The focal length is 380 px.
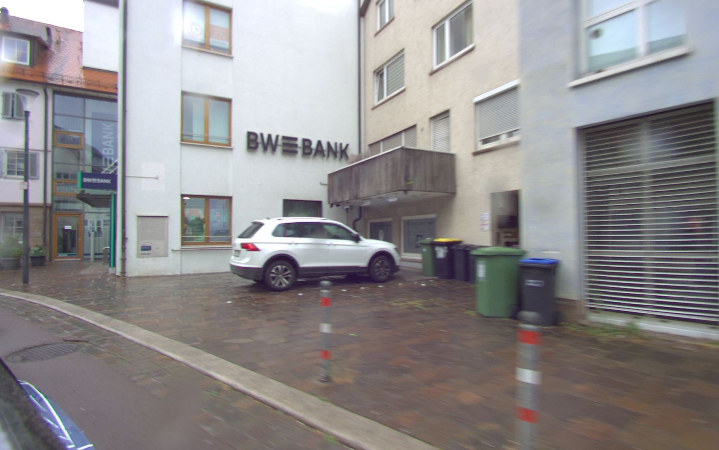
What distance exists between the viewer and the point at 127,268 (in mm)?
11421

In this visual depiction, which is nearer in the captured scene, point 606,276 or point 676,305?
point 676,305

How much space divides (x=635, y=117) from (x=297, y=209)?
11300 millimetres

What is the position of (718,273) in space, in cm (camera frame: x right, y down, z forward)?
(426, 55, 456)

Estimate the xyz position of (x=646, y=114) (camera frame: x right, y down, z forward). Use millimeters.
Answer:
(3834, -1441, 5124)

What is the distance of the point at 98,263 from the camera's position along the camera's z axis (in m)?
16.4

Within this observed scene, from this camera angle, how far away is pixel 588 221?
18.6 feet

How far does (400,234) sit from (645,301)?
8.59 m

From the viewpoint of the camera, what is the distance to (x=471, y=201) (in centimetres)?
1023

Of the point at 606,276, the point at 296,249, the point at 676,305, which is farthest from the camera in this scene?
the point at 296,249

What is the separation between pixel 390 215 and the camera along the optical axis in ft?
45.1

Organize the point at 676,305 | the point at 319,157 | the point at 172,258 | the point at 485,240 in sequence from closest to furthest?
the point at 676,305
the point at 485,240
the point at 172,258
the point at 319,157

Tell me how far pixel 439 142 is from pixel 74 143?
20.2 metres

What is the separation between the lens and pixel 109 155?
66.2 feet

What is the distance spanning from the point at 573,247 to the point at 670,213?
1.18 metres

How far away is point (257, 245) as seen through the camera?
8.33 metres

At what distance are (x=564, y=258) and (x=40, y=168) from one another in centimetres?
2161

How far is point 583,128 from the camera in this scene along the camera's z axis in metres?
5.71

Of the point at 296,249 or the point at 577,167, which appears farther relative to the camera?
the point at 296,249

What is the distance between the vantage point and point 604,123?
5531 millimetres

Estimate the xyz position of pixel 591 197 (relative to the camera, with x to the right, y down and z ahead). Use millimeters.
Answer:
(3432, -392, 5668)

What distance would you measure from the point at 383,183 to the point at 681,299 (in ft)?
23.1
